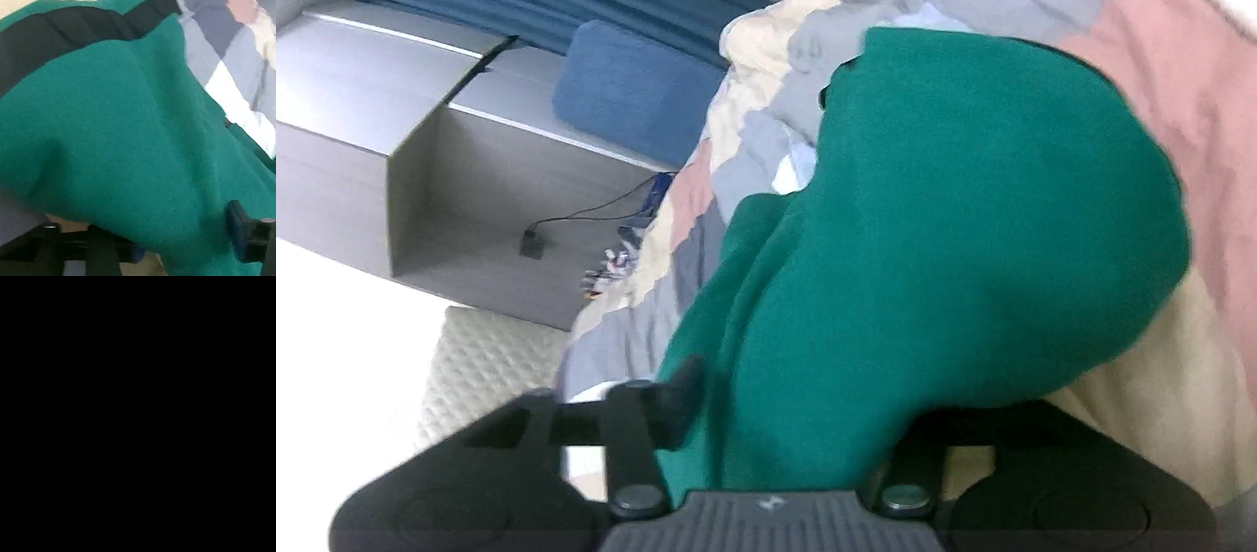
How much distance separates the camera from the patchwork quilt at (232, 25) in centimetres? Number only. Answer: 57.0
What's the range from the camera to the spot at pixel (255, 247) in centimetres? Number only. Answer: 9.6
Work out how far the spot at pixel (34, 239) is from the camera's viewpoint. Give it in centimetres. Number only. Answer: 9.1
